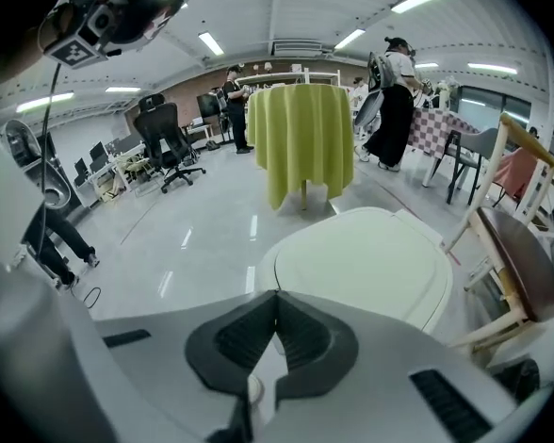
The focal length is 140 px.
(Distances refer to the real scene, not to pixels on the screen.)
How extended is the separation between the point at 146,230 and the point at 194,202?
1.737ft

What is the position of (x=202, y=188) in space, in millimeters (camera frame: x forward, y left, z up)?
(1518, 863, 377)

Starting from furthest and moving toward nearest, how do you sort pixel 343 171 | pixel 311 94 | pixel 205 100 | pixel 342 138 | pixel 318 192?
pixel 205 100 > pixel 318 192 > pixel 343 171 > pixel 342 138 > pixel 311 94

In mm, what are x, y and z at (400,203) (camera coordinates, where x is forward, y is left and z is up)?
(884, -951, 146)

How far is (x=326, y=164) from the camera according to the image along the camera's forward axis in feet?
2.410

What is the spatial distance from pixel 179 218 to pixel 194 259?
0.573m

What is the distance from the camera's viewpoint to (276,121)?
0.637 m

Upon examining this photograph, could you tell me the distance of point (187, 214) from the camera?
1131 mm

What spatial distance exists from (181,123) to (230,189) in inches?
191.16

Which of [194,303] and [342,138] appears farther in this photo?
[342,138]

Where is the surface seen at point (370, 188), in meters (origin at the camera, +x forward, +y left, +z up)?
(1.090, -0.814, 0.294)

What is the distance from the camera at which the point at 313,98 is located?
52.6cm

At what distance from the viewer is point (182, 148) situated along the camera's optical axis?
1.455 meters

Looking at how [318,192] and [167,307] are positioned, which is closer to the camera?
[167,307]

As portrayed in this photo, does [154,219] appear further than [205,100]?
No

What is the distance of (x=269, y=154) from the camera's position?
74.1 centimetres

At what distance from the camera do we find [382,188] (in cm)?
107.4

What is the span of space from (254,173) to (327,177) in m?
1.074

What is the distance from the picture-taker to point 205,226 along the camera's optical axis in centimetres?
96.8

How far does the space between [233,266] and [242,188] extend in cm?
89.3

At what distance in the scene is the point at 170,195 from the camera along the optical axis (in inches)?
60.65

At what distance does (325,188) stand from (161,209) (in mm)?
1658

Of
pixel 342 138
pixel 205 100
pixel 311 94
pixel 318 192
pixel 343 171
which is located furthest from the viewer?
pixel 205 100
